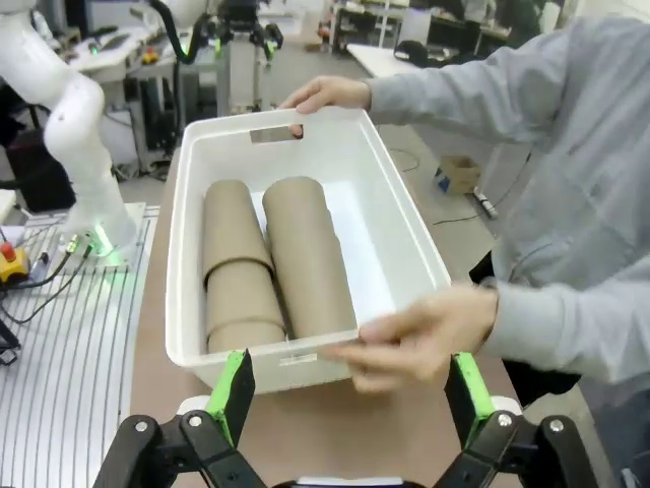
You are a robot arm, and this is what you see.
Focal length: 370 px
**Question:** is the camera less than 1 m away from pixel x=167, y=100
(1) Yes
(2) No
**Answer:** 2

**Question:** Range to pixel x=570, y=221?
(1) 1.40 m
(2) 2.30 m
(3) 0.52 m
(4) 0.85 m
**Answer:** 3

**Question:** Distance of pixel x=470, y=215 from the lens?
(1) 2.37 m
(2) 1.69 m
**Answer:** 1

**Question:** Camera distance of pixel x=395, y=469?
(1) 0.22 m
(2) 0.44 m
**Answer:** 2

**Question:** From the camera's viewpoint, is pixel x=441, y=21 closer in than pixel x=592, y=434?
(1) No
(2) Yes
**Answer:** 1

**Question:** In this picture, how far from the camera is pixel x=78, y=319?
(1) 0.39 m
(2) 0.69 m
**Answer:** 2

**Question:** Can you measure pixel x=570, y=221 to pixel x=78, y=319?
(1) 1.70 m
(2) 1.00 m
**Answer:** 2

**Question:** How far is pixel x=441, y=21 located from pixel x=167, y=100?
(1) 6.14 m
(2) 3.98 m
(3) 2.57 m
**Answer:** 2

